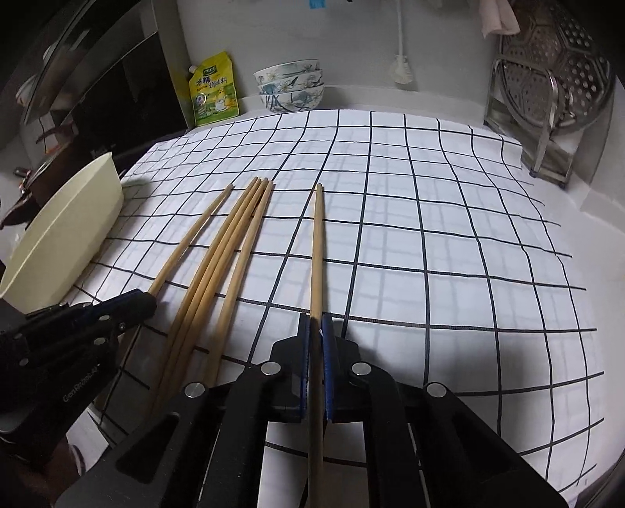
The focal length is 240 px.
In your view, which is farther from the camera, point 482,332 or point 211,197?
point 211,197

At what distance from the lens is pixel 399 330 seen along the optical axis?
0.123 m

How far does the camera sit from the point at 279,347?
0.292 ft

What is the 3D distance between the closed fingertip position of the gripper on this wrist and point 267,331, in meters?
0.028

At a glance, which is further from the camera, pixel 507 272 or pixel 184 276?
pixel 184 276

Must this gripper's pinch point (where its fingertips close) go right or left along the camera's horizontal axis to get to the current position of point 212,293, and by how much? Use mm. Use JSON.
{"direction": "left", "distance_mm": 68}

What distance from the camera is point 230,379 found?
0.115 meters

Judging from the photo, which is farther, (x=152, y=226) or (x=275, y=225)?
(x=152, y=226)

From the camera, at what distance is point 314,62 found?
28.6cm

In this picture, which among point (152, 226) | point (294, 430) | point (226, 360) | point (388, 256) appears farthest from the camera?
point (152, 226)

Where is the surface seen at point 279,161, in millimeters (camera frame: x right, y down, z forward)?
(-40, -120, 255)

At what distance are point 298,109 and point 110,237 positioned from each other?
34.2 cm

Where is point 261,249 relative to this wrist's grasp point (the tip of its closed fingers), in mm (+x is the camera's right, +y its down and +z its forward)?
(-39, -49, 42)

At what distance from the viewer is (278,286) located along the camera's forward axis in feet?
0.492

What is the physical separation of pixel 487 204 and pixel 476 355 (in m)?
0.148

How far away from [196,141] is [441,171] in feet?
1.281

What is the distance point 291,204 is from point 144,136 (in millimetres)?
613

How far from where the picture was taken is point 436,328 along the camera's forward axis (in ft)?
0.392

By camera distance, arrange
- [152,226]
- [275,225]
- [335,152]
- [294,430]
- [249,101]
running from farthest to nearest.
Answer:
[249,101], [335,152], [152,226], [275,225], [294,430]

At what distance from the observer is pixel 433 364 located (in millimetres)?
107

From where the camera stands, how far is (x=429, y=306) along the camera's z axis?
0.420ft

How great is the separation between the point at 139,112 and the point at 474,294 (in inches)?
29.92

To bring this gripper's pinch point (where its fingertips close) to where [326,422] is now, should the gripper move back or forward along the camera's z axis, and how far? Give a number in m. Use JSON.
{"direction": "back", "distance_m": 0.033}

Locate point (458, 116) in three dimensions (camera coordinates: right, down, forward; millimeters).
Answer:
(293, -305, 350)

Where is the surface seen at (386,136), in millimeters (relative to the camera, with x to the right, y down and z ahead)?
(94, -170, 271)

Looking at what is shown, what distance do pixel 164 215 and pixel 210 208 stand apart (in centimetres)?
6.7

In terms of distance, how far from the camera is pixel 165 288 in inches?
6.26
